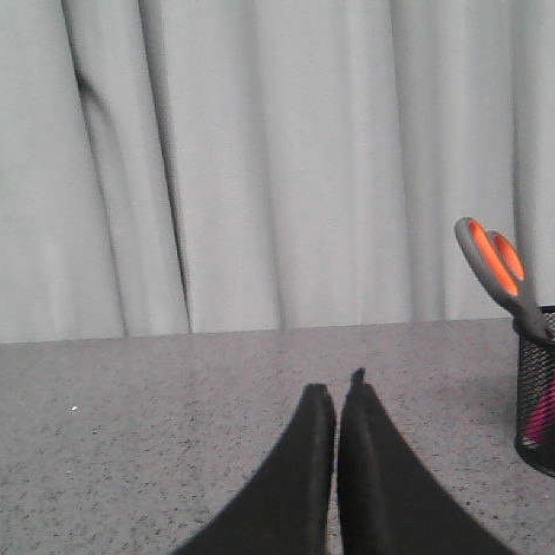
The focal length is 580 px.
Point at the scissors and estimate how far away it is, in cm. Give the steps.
Location: (494, 259)
Endpoints: (473, 219), (530, 332)
Size in the image = √((530 - 473)² + (332 - 219)²) = 127 px
True size ≈ 8.9 cm
Depth = focal length × true size / size in the image = 580 × 8.9 / 127 = 40.6 cm
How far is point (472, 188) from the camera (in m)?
0.675
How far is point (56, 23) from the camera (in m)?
0.593
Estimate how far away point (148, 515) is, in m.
0.364
